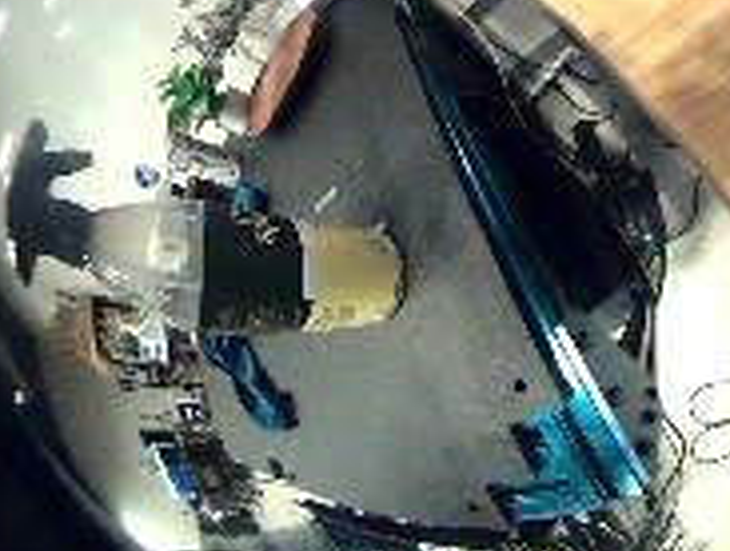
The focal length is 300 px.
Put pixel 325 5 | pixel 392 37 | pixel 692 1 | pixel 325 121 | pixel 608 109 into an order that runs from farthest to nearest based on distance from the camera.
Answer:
1. pixel 608 109
2. pixel 325 5
3. pixel 325 121
4. pixel 392 37
5. pixel 692 1

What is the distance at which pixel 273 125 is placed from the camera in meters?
0.559

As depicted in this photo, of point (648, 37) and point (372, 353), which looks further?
point (372, 353)

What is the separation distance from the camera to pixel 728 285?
17.59 inches

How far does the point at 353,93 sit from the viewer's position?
34.0cm

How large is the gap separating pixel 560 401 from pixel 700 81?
224 mm

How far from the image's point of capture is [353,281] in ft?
0.734

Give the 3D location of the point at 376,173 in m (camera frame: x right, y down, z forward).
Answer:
(0.008, -0.097, 0.291)

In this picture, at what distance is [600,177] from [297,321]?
0.930m

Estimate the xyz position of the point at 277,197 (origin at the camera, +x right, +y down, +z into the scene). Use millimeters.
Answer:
(-144, -112, 493)

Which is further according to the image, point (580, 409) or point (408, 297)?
point (408, 297)

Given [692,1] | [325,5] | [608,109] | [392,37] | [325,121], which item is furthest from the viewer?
[608,109]

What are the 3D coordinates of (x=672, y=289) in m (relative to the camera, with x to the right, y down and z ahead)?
(0.838, 0.138, 0.588)

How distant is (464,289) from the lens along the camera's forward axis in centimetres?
21.1

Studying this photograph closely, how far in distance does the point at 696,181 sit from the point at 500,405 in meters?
0.911

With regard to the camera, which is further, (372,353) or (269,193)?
(269,193)

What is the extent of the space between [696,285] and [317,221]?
97.3 centimetres

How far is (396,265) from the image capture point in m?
0.250

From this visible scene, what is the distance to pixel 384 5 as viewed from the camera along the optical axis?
310mm

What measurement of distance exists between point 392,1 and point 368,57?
3.73 inches

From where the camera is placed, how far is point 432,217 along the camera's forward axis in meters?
0.233

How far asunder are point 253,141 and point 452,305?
2.024 ft

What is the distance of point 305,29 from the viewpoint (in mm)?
447
